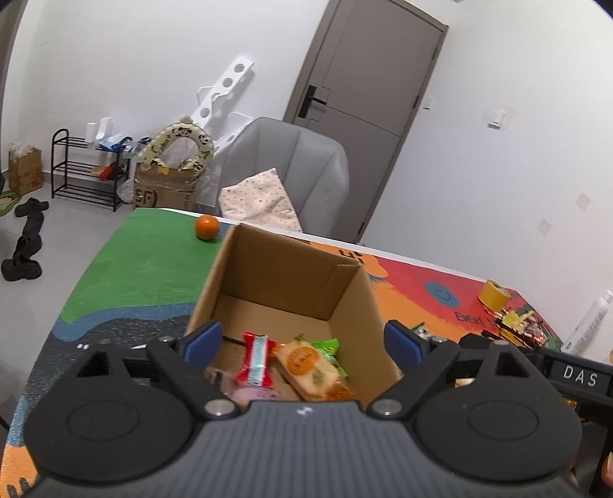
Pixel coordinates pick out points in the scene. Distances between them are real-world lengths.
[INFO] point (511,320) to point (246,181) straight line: 0.93 meters
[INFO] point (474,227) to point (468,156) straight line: 0.41 meters
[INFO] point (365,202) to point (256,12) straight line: 1.63 meters
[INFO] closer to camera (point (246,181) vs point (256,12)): point (246,181)
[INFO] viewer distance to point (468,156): 1.27 meters
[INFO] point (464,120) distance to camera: 1.32 meters
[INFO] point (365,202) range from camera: 2.18 meters
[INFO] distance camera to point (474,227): 1.19 meters
